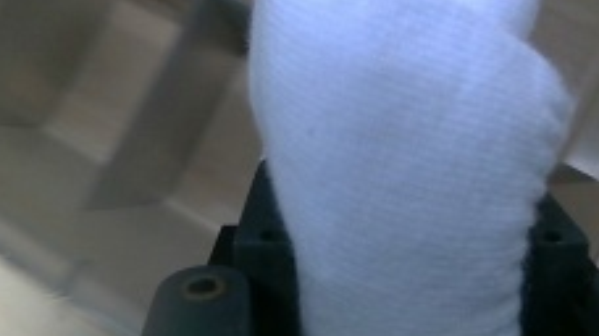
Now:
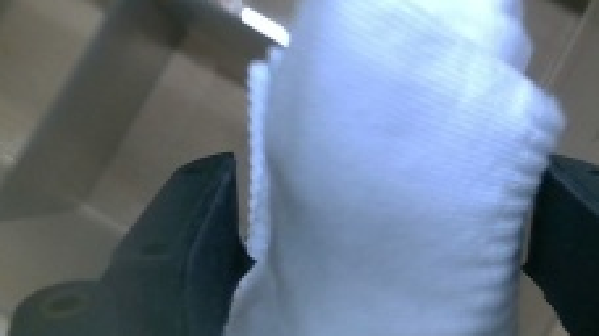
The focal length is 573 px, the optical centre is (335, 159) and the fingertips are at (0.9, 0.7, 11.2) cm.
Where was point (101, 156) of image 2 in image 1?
[180, 155]
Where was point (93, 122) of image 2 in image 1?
[172, 123]
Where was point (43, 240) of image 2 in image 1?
[134, 226]
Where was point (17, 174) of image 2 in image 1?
[110, 171]
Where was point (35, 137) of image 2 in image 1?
[125, 140]
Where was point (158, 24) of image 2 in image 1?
[226, 34]
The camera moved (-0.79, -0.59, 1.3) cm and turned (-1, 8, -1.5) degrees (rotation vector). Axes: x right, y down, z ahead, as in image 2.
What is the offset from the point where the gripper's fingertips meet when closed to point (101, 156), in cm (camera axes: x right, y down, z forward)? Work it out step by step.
In image 1: (180, 155)
Lens distortion: small
Without the rotation = (180, 155) rotated by (1, -8, 1.5) degrees = (90, 139)
Shift in y = 139 - 156 = -17 px
Pixels from centre = 139 - 159 = -20 px
Depth = (focal length * move down - pixels from centre * move ahead) / shift = (573 * (-0.59) - (-20) * 1.3) / (-17) = (-338.07 - (-26)) / (-17) = -312.07 / (-17) = 18.4 cm
Right of the camera = (x - centre x) * depth / focal length = (101 - 335) * 18.4 / 573 = -7.5 cm
Down from the camera = (y - centre y) * depth / focal length = (156 - 159) * 18.4 / 573 = -0.1 cm
Offset = (right, down, depth) - fingertips = (-7.5, -0.1, 18.4) - (0.9, 0.7, 11.2) = (-8.4, -0.8, 7.2) cm
Would the fingertips close on that exact spot? no
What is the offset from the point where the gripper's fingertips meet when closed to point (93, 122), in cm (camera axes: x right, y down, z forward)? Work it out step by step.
In image 1: (172, 123)
Lens distortion: small
Without the rotation = (172, 123) rotated by (1, -8, 1.5) degrees = (82, 105)
Shift in y = 105 - 122 = -17 px
Pixels from centre = 105 - 159 = -54 px
Depth = (focal length * move down - pixels from centre * move ahead) / shift = (573 * (-0.59) - (-54) * 1.3) / (-17) = (-338.07 - (-70.2)) / (-17) = -267.87 / (-17) = 15.8 cm
Right of the camera = (x - centre x) * depth / focal length = (93 - 335) * 15.8 / 573 = -6.7 cm
Down from the camera = (y - centre y) * depth / focal length = (122 - 159) * 15.8 / 573 = -1.0 cm
Offset = (right, down, depth) - fingertips = (-6.7, -1.0, 15.8) - (0.9, 0.7, 11.2) = (-7.6, -1.7, 4.6) cm
Would the fingertips close on that exact spot? no
